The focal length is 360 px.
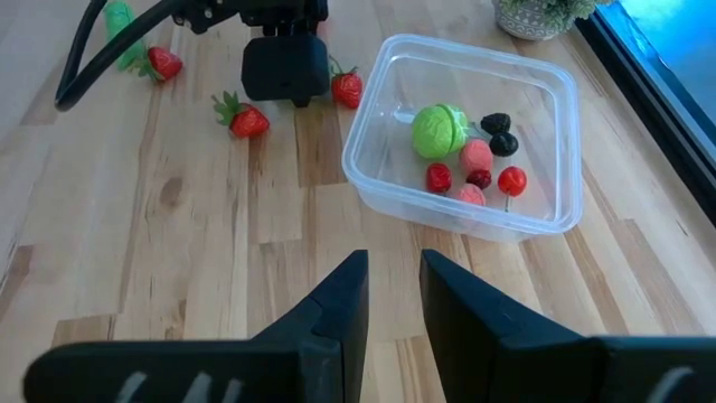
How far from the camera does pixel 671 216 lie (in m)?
0.324

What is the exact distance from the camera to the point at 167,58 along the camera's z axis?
36.0 centimetres

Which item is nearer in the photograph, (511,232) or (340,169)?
(511,232)

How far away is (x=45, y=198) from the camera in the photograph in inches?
11.87

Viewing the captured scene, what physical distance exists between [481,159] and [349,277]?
270 millimetres

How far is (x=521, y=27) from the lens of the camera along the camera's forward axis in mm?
409

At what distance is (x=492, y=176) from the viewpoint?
13.31 inches

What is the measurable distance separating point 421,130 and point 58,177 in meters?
0.317

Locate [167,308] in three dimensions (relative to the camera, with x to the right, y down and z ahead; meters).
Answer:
(-0.143, 0.076, 0.264)

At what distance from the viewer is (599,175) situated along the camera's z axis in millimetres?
344

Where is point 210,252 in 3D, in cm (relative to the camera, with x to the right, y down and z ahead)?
(-12.0, 3.8, 28.6)

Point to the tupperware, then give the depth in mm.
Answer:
[464,141], 322 mm

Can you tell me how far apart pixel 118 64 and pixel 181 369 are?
449 millimetres

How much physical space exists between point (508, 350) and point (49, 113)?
1.469ft

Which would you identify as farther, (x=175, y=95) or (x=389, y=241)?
(x=175, y=95)

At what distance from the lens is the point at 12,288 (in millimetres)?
265

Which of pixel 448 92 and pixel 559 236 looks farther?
pixel 448 92

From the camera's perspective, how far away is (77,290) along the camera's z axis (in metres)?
0.267
